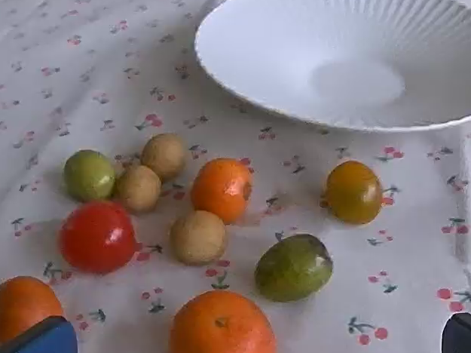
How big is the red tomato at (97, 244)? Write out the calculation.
True size ~ 3.4 cm
Edge pixels: (84, 203), (107, 272)
Apparent size = sqrt((107 - 84)**2 + (272 - 203)**2) = 73 px
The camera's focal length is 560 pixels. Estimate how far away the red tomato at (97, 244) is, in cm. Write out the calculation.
Depth = focal length * true size / apparent size = 560 * 3.4 / 73 = 26.1 cm
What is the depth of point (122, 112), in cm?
36.3
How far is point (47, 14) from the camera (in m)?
0.50
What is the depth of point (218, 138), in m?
0.34
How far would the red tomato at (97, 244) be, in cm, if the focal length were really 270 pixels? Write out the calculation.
Depth = focal length * true size / apparent size = 270 * 3.4 / 73 = 12.6 cm
